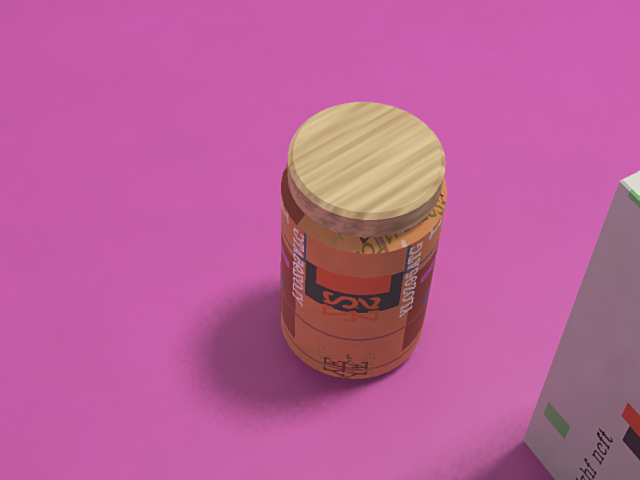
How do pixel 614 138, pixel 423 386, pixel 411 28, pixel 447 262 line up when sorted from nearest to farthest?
pixel 423 386 < pixel 447 262 < pixel 614 138 < pixel 411 28

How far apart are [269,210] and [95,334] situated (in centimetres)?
11.3

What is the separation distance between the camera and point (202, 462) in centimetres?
49.2

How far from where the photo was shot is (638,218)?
360 mm

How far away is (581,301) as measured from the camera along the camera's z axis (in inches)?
16.17

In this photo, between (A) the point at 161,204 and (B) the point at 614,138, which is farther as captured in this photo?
(B) the point at 614,138

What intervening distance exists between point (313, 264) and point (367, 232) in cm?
3.4

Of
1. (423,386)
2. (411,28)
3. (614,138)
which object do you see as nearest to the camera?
(423,386)

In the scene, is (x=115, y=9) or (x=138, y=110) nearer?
(x=138, y=110)

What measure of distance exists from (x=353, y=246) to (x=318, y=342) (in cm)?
7.5

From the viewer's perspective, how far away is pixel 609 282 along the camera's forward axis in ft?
1.278

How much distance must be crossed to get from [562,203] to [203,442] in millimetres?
232

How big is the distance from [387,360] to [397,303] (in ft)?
0.150

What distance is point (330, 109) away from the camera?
1.501ft

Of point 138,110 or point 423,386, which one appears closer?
point 423,386

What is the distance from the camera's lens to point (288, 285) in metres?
0.487

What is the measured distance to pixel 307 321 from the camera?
490 millimetres

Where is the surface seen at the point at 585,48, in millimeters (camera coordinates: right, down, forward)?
(160, -115, 665)

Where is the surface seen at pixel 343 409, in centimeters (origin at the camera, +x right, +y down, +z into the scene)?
(1.1, 7.8, 51.1)

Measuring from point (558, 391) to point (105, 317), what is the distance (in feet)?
0.722

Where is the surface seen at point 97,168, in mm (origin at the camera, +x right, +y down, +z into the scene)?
(-120, -39, 596)

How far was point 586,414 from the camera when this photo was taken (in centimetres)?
44.3

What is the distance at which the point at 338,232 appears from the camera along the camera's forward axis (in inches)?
17.10
